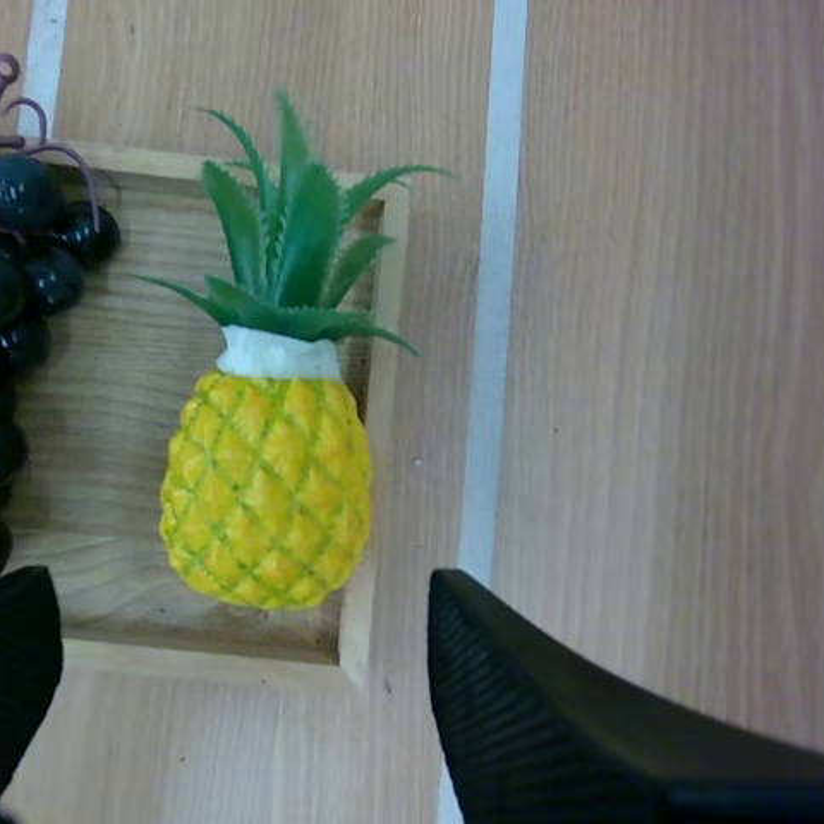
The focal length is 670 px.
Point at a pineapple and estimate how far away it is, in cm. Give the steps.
Location: (266, 488)
Edge pixels: (212, 595), (314, 157)
Apparent size = √((314 − 212)² + (595 − 157)²) = 450 px
Physical size ≈ 10.7 cm
Distance from the camera = focal length × physical size / apparent size = 670 × 10.7 / 450 = 15.9 cm
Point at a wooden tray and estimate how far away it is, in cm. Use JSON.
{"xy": [98, 412], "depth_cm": 21.6}
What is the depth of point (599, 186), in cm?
23.3
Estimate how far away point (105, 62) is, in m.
0.231
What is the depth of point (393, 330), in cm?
20.5
